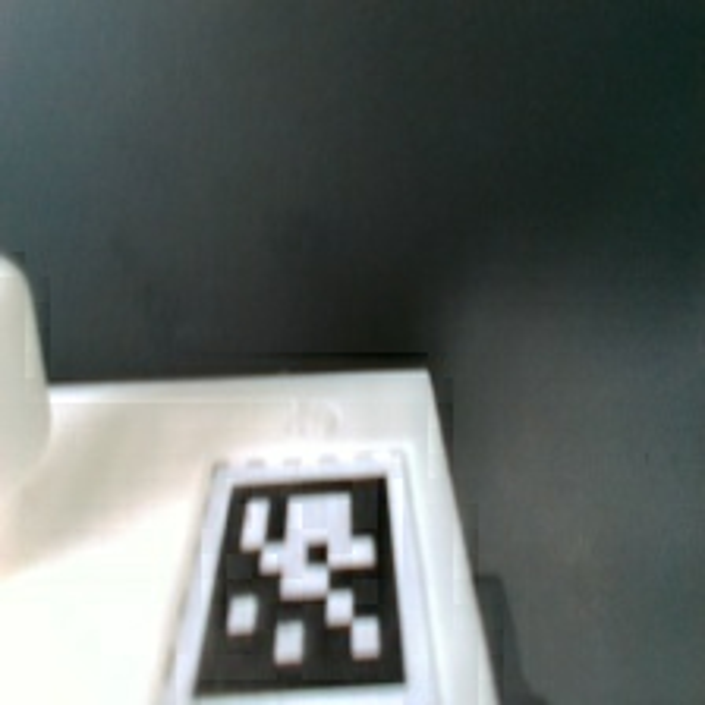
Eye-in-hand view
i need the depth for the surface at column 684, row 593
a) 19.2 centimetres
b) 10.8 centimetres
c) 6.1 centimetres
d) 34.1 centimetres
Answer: b)
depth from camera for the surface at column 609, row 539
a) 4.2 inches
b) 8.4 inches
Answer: a)
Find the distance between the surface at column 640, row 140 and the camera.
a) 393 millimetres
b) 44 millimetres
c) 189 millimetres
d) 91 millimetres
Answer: d)
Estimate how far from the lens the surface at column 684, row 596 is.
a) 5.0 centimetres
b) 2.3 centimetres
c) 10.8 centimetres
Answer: c)
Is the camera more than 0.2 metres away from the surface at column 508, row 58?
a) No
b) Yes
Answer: a)
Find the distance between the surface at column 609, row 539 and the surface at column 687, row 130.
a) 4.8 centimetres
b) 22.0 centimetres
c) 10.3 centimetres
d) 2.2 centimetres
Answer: a)
